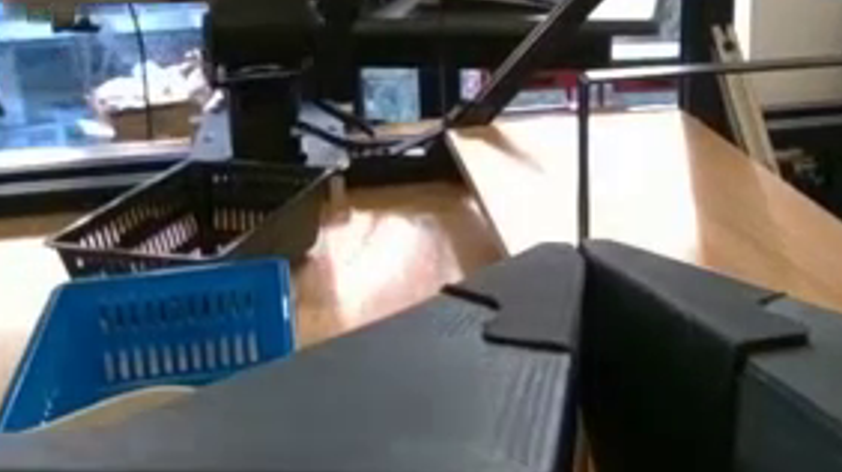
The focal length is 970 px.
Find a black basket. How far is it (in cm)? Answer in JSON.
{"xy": [225, 210], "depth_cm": 73.5}
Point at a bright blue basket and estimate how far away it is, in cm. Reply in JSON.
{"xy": [165, 330], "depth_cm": 51.9}
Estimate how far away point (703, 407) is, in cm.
6.8
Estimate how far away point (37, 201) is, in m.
0.792
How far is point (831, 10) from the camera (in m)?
3.676
